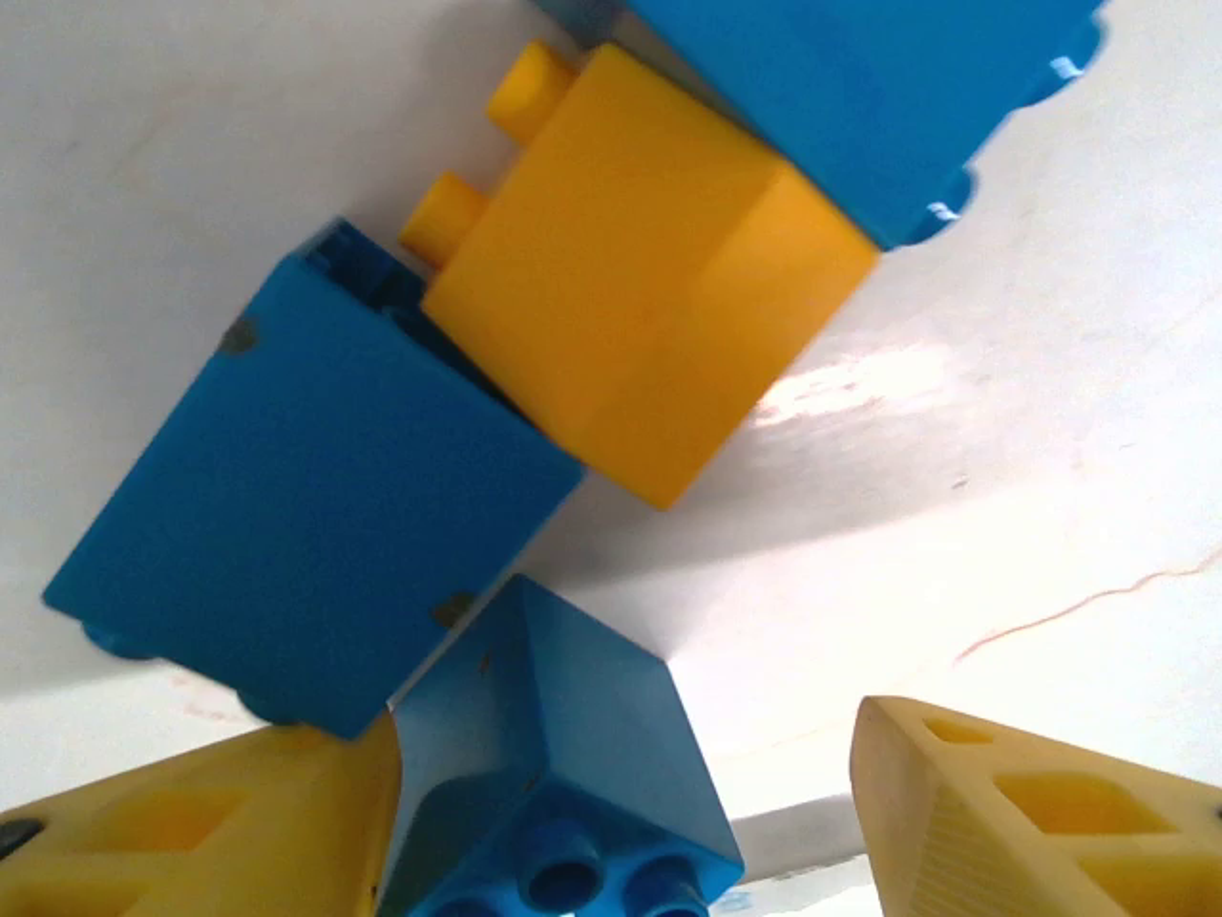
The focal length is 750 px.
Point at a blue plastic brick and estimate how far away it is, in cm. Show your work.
Position in the image: (333, 491)
Endpoints: (195, 668), (451, 344)
Apparent size = sqrt((451 - 195)^2 + (668 - 344)^2) = 413 px
Actual size ≈ 3.9 cm
Depth = focal length * actual size / apparent size = 750 * 3.9 / 413 = 7.1 cm
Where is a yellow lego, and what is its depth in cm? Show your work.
Position in the image: (652, 266)
Endpoints: (504, 388), (729, 123)
Apparent size = sqrt((729 - 504)^2 + (388 - 123)^2) = 348 px
Actual size ≈ 3.0 cm
Depth = focal length * actual size / apparent size = 750 * 3.0 / 348 = 6.5 cm
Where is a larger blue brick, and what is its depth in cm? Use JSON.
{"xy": [881, 94], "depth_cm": 6.1}
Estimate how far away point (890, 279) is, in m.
0.10
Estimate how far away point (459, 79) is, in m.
0.08
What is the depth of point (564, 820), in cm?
7.9
